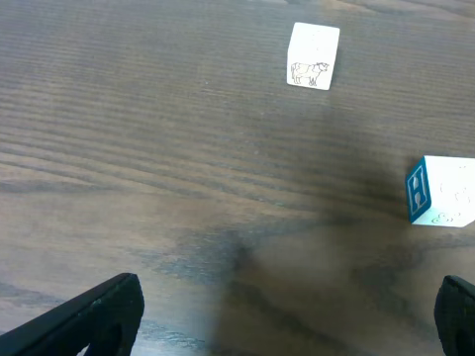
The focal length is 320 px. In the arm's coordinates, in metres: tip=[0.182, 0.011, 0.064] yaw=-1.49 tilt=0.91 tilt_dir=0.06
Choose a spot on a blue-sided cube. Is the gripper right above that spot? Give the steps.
Blue-sided cube: at (446, 191)
Spot straight below the gripper: (280, 311)
Gap right in the image ≈ 0.085 m
Gap up in the image ≈ 0.055 m
Image right, in the arm's axes = (cos(yaw), sin(yaw)) = (cos(-1.49), sin(-1.49)) = (0.081, -0.997)
Image up, in the arm's axes = (-sin(yaw), cos(yaw)) = (0.997, 0.081)
Move = gap right · image right + gap up · image up = 0.085 · (0.081, -0.997) + 0.055 · (0.997, 0.081) = (0.062, -0.080) m
New position = tip + move = (0.182, 0.011) + (0.062, -0.080) = (0.244, -0.069) m
Length of the move = √(0.062² + (-0.080)²) = 0.101 m
Lined up (within 0.02 m)? 0.101 ≥ 0.02, so no
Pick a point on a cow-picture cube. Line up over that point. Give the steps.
Cow-picture cube: at (313, 56)
Spot straight below the gripper: (280, 311)
Gap right in the image ≈ 0.019 m
Gap up in the image ≈ 0.148 m
Image right, in the arm's axes = (cos(yaw), sin(yaw)) = (cos(-1.49), sin(-1.49)) = (0.081, -0.997)
Image up, in the arm's axes = (-sin(yaw), cos(yaw)) = (0.997, 0.081)
Move = gap right · image right + gap up · image up = 0.019 · (0.081, -0.997) + 0.148 · (0.997, 0.081) = (0.149, -0.007) m
New position = tip + move = (0.182, 0.011) + (0.149, -0.007) = (0.331, 0.004) m
Length of the move = √(0.149² + (-0.007)²) = 0.149 m
Lined up already (within 0.02 m)? 0.149 ≥ 0.02, so no
